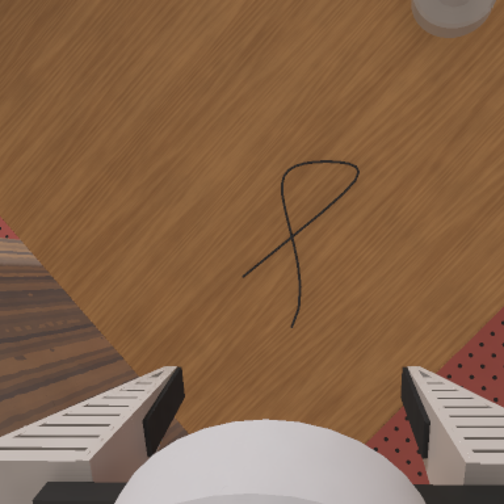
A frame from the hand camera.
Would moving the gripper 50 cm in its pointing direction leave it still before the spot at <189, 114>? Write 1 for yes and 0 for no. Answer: 0
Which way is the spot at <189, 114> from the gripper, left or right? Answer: left
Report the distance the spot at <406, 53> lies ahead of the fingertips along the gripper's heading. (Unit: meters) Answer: 0.347
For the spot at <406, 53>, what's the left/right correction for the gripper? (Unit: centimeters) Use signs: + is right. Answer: 11.2
